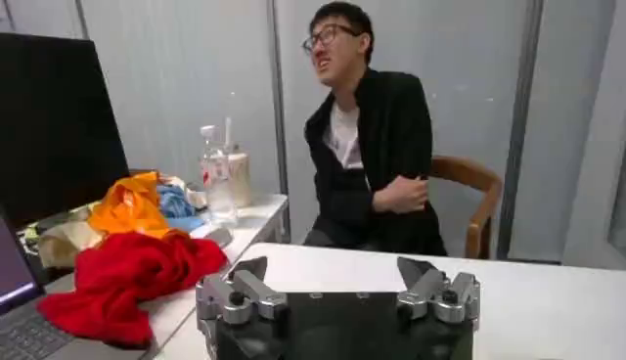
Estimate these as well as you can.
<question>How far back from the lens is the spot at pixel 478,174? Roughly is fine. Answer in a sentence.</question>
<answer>From where the picture was taken, the spot at pixel 478,174 is about 121cm away.</answer>
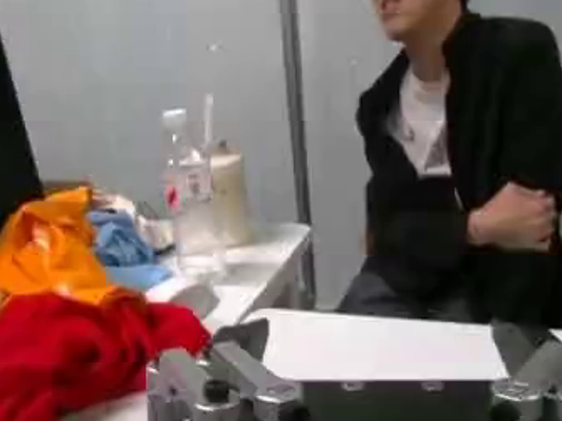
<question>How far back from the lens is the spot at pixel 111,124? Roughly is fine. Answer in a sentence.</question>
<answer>From where the picture was taken, the spot at pixel 111,124 is about 221cm away.</answer>
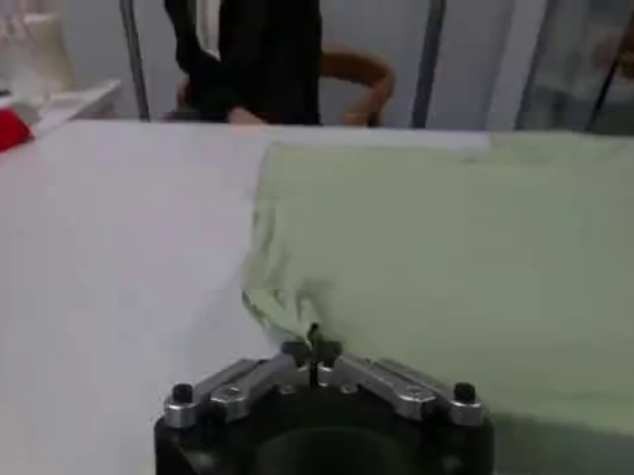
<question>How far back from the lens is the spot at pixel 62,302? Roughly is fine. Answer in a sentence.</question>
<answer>From where the picture was taken, the spot at pixel 62,302 is about 32cm away.</answer>
